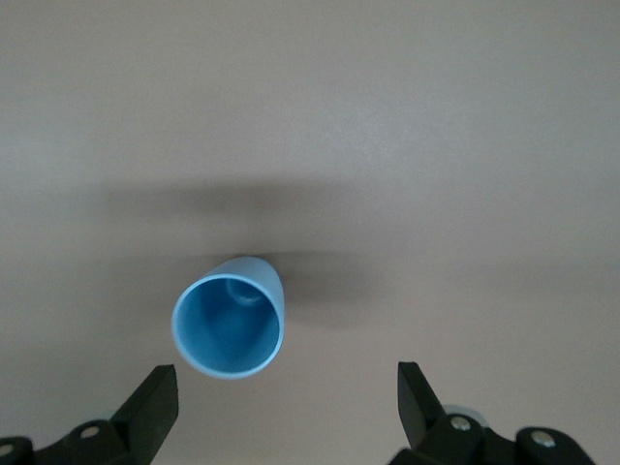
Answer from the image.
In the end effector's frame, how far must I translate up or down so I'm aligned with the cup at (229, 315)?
It's 3.6 cm down.
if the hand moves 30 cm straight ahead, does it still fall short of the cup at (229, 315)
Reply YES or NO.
NO
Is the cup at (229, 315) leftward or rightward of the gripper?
Should be left.
